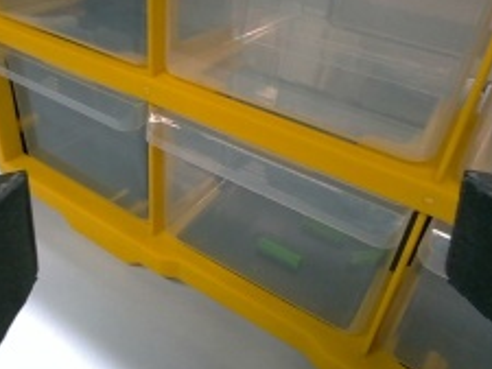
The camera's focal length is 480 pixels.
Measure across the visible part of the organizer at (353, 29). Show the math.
Actual span ≈ 11.1 cm
Opposite edges: (171, 29), (484, 29)
Span in the image = 484 - 171 = 313 px
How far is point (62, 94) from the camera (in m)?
0.242
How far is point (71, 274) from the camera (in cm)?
26.7
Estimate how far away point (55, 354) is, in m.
0.226
